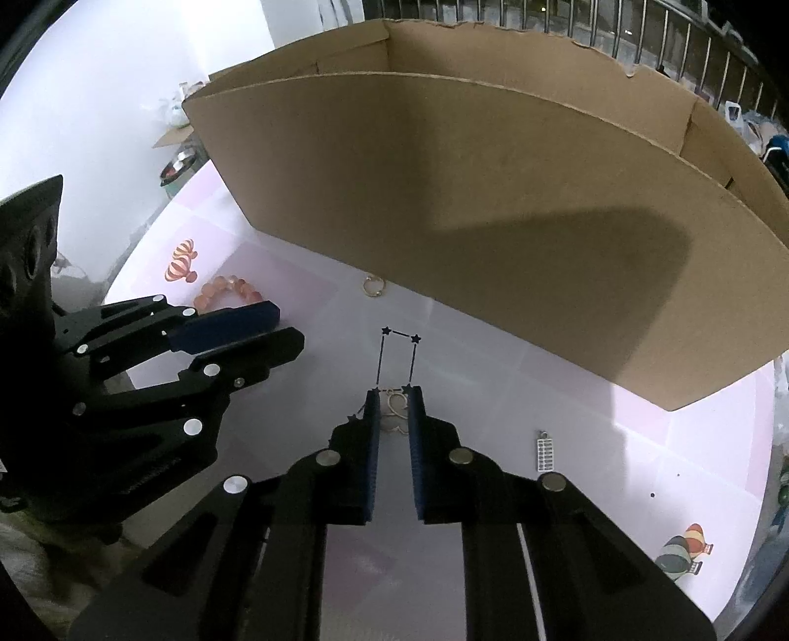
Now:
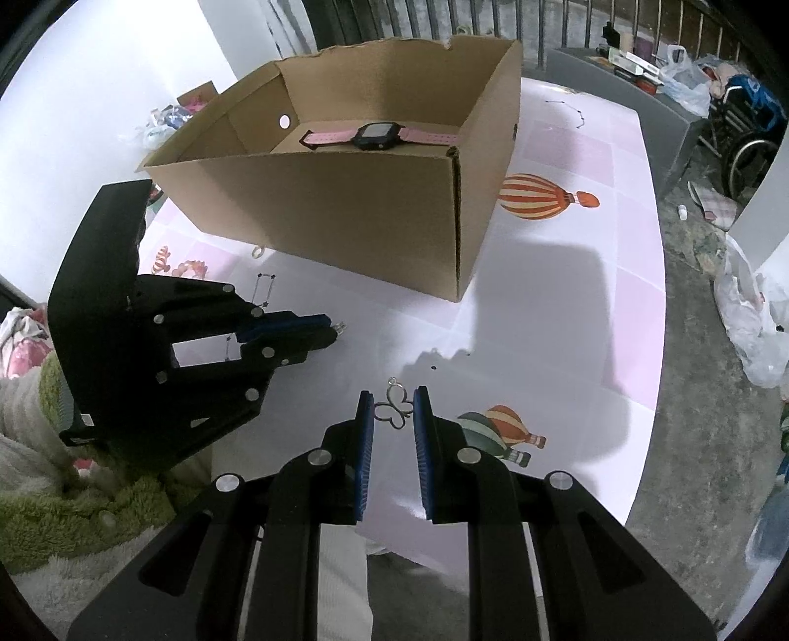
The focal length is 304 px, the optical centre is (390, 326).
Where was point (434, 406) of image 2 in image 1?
[649, 539]
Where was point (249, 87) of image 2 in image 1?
[346, 41]
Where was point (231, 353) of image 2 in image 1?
hidden
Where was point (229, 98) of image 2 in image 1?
[321, 46]
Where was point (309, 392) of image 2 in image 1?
hidden
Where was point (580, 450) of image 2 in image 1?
out of view
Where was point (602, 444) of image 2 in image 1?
out of view
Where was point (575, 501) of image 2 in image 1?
on the gripper
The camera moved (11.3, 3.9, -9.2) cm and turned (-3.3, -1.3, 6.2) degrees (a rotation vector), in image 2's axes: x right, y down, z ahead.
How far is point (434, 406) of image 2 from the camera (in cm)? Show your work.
Same point in image 1: (649, 539)
Lens distortion: too large to triangulate
Depth by eye ~ 17.1 cm
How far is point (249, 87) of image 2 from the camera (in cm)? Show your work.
Same point in image 1: (346, 41)
Lens distortion: too large to triangulate
Depth by eye ~ 24.8 cm
